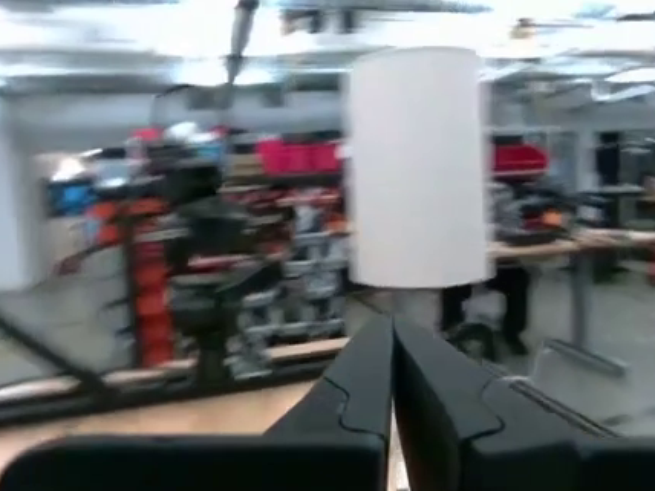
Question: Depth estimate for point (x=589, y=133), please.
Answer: 192.6 in

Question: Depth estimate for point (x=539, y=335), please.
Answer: 127.6 in

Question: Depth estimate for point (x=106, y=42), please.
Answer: 157.4 in

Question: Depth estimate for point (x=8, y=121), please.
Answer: 173.2 in

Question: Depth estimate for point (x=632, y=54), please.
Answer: 187.3 in

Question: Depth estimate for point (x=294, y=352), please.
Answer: 32.4 in

